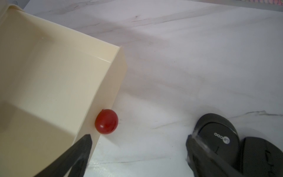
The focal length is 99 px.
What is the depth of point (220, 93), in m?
0.19
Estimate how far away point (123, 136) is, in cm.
20.7
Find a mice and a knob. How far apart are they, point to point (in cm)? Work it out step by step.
Mice: pixel (217, 130), depth ≈ 15.5 cm
Knob: pixel (106, 121), depth ≈ 13.2 cm
Offset in the image plane ≈ 16.8 cm
Depth offset = 15.5 − 13.2 = 2.3 cm
Straight-line distance = √(offset in the image plane² + depth offset²) = √(16.8² + 2.3²) = 17.0 cm
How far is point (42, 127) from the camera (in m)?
0.20
